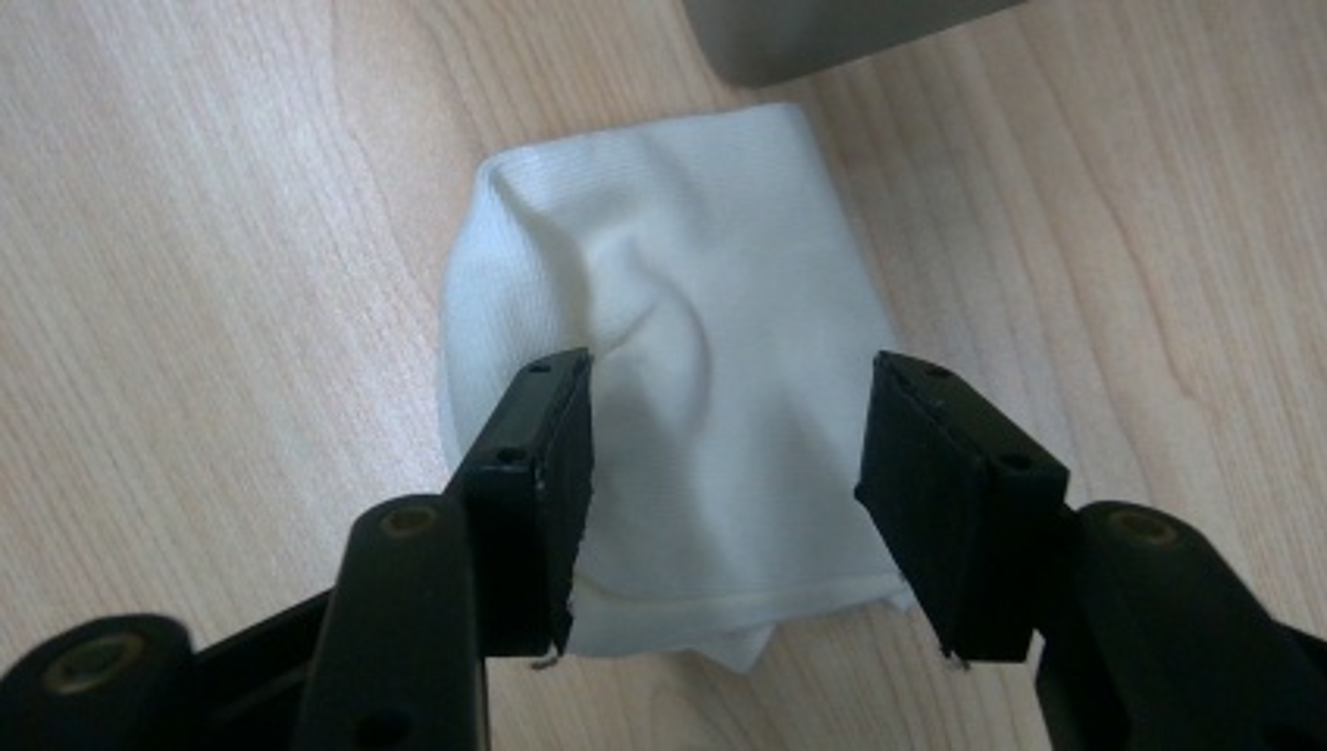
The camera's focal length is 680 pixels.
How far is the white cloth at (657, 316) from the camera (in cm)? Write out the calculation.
True span ~ 8.7 cm
Edges: (630, 129), (707, 652)
Apparent span = sqrt((707 - 630)**2 + (652 - 129)**2) = 529 px
Distance from the camera = focal length * true span / apparent span = 680 * 8.7 / 529 = 11.2 cm
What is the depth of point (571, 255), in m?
0.104
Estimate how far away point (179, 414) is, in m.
0.130
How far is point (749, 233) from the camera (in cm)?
11.0
